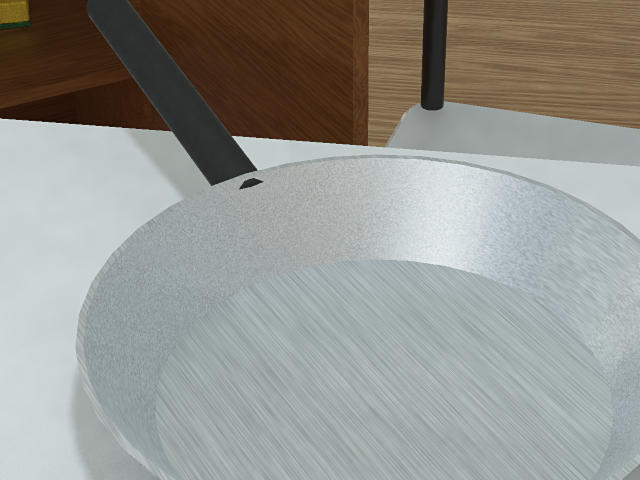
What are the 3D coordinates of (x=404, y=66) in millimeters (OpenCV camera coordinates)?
(172, -353, 2683)

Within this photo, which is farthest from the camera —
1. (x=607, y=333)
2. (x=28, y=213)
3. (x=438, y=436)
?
(x=28, y=213)

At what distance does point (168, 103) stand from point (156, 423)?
0.18m

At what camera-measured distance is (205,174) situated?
2.032 feet

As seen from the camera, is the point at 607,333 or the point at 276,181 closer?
the point at 607,333

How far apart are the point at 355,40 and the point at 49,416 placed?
0.52m

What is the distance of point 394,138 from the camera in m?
1.53

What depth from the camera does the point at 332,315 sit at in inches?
22.94

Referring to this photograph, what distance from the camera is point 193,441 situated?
518 mm

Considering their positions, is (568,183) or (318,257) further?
(568,183)

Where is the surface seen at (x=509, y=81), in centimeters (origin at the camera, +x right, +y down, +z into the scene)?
(37.7, -31.5, 262.3)

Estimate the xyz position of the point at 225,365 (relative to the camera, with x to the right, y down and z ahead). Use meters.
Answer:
(-0.040, 0.053, 0.556)

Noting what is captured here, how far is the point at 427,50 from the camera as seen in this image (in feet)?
5.07

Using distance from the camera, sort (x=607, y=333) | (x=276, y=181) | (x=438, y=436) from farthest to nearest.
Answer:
(x=276, y=181)
(x=607, y=333)
(x=438, y=436)

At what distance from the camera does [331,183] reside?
613 millimetres

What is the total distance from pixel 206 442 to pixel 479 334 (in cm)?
13.1

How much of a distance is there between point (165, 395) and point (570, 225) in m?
0.19

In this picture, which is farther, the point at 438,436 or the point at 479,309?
the point at 479,309

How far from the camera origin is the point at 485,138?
1531 millimetres

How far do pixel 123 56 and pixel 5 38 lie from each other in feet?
2.81

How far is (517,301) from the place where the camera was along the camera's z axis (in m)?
0.59

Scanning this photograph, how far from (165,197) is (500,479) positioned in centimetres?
25.4

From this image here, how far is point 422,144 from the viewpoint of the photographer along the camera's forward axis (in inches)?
59.93
